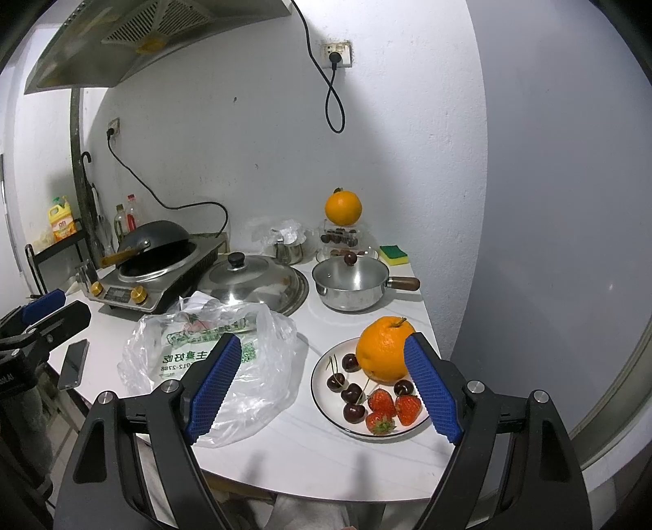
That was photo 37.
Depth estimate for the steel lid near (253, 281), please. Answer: approx. 547 millimeters
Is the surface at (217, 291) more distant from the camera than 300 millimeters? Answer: yes
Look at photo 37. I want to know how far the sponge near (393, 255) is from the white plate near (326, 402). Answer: approx. 510 millimeters
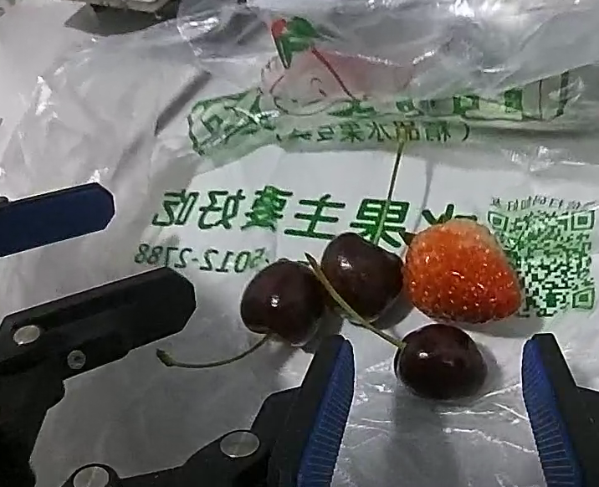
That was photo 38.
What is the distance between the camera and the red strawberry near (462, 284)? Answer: approx. 137 millimeters
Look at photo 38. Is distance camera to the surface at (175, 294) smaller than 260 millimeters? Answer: yes
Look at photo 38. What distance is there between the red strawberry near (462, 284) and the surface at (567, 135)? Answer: approx. 80 millimeters
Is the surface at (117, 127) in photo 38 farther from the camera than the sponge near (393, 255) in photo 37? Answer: no
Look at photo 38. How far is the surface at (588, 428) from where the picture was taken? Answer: approx. 76 millimeters
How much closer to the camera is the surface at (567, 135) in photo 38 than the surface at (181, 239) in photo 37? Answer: 558 millimeters
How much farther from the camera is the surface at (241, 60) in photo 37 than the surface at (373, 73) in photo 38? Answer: 402 millimeters
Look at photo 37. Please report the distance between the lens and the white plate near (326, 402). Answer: approx. 312 millimeters
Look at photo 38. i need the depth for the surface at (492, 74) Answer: approx. 149 millimeters
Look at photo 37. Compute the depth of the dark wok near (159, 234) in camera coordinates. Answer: approx. 665 millimeters
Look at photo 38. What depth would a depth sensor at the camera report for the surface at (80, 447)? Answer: approx. 186 millimeters
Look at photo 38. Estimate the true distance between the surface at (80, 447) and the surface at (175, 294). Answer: approx. 101 millimeters
